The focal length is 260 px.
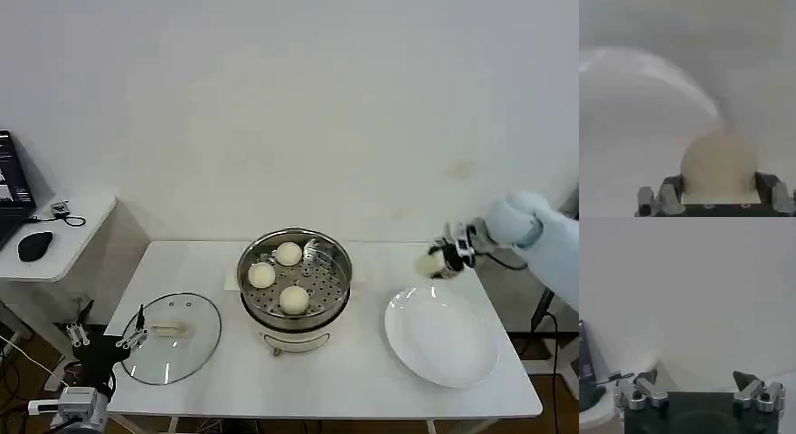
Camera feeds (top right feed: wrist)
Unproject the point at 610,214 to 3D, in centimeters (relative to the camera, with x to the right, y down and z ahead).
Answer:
(-9.9, 13.8, 33.3)

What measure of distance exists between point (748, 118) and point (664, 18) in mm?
198

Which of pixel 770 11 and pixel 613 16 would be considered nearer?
pixel 613 16

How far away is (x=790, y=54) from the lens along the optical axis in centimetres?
43.1

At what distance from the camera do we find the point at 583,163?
0.33 m

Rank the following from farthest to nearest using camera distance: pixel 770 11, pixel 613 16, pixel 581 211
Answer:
1. pixel 770 11
2. pixel 613 16
3. pixel 581 211

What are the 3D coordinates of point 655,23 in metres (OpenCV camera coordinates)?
(-0.045, -0.122, 0.376)

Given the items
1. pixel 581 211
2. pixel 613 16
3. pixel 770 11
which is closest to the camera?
pixel 581 211

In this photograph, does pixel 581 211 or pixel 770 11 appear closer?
pixel 581 211

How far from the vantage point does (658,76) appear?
35.3 cm

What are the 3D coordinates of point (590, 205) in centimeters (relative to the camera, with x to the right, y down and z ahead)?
(-12.2, 12.4, 32.9)

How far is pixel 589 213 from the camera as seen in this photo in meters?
0.33

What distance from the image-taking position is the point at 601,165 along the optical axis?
1.104 ft

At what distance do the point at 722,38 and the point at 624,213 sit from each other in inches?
11.46

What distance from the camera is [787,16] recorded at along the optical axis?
1.431 ft

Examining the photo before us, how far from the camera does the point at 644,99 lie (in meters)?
0.35

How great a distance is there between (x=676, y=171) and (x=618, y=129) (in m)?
0.10

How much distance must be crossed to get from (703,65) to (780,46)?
0.15 meters

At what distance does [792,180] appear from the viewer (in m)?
0.42

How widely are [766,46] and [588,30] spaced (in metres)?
0.27

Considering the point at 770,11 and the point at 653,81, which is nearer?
the point at 653,81

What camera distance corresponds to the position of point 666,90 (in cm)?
35.7

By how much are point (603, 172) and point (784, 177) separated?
28.5cm
